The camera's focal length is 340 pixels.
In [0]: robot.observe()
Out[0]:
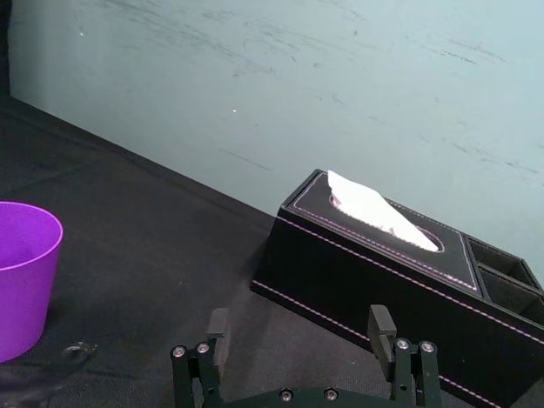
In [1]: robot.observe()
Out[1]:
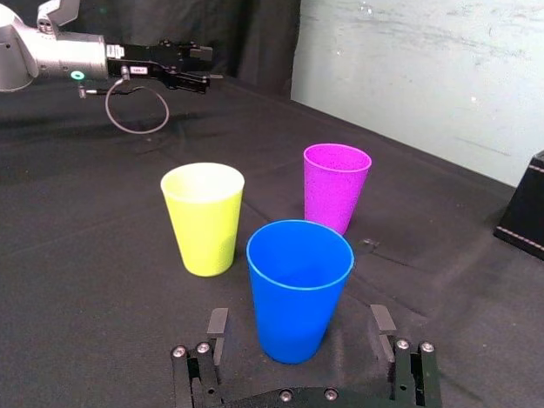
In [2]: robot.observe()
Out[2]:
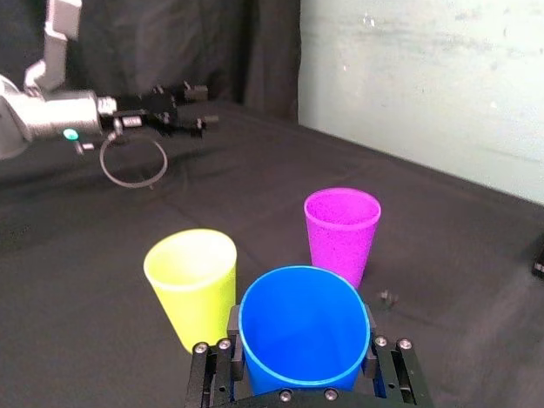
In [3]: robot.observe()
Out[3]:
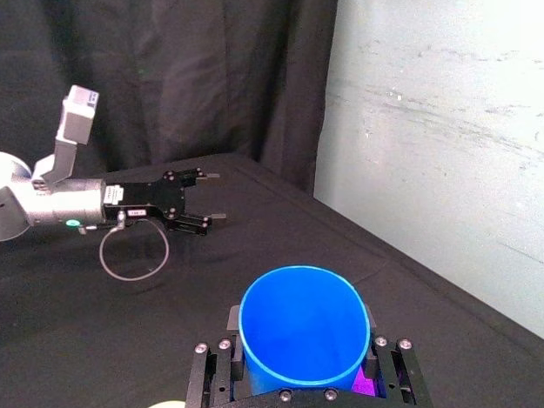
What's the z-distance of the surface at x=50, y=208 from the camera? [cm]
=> 39.4 centimeters
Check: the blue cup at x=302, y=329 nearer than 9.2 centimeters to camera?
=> No
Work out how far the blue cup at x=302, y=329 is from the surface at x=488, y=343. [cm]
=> 32.7 centimeters
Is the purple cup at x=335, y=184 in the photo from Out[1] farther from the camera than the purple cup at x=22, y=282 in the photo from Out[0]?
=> Yes
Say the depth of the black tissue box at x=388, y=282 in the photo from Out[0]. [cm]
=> 27.1 centimeters
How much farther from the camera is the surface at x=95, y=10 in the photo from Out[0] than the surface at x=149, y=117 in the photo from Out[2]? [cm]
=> 29.0 centimeters
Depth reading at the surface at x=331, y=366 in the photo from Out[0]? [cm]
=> 27.5 centimeters
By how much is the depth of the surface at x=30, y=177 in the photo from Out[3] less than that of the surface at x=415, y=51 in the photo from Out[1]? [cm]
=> 36.9 centimeters
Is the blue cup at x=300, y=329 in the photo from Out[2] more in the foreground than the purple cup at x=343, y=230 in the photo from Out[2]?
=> Yes
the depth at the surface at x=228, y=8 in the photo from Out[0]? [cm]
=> 63.7 centimeters
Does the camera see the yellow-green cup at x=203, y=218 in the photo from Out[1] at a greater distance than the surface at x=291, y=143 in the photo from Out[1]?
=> No
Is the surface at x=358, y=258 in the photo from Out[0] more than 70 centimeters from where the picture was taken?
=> No
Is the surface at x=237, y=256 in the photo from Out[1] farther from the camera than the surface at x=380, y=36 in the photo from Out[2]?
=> No
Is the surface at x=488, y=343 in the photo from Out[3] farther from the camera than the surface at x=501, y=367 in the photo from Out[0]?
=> Yes
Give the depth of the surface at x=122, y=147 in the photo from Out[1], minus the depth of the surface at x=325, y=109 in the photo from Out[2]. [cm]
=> -53.5 centimeters
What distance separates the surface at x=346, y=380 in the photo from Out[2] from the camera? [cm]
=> 13.8 centimeters
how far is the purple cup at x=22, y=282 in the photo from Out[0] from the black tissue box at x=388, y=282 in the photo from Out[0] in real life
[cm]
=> 24.1 centimeters
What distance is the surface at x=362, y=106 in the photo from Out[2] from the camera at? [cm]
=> 92.6 centimeters
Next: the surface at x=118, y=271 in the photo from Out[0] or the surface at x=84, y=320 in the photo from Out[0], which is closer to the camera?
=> The surface at x=84, y=320 in the photo from Out[0]
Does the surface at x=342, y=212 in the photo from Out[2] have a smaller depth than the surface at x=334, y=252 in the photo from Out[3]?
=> Yes
